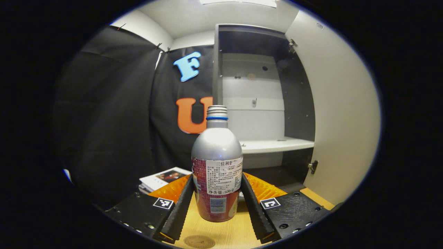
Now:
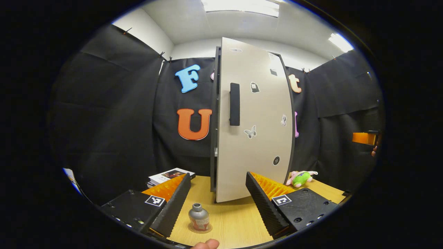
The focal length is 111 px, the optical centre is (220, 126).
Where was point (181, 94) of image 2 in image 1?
[181, 83]
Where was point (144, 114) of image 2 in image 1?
[139, 107]
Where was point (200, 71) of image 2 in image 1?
[201, 58]
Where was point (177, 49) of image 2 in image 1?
[176, 42]
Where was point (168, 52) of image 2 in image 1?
[166, 44]
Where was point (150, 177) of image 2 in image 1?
[141, 180]
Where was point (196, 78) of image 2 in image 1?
[197, 65]
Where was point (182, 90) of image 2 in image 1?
[182, 79]
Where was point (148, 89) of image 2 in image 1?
[144, 80]
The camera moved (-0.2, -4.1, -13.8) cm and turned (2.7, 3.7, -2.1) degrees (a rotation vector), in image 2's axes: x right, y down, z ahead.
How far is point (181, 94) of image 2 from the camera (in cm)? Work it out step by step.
Same point in image 1: (181, 83)
Lens distortion: too large to triangulate
Estimated depth ≈ 93.7 cm
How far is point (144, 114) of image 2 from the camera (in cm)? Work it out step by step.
Same point in image 1: (139, 107)
Lens distortion: too large to triangulate
Estimated depth ≈ 75.8 cm
